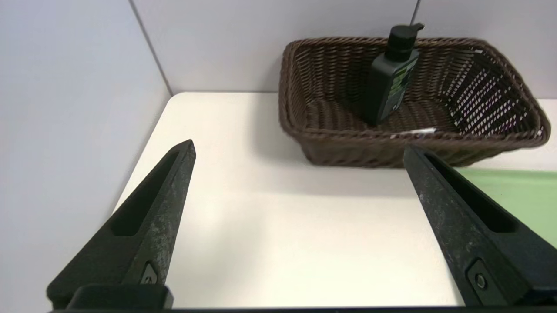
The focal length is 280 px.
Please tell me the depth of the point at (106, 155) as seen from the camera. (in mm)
approx. 367 mm
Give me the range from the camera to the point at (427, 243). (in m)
approx. 0.323 m
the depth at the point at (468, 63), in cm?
approx. 40.6 cm
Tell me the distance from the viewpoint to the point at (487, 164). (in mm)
approx. 390 mm
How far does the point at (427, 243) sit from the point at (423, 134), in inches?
approx. 5.1 in
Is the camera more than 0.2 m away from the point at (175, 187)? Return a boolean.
false
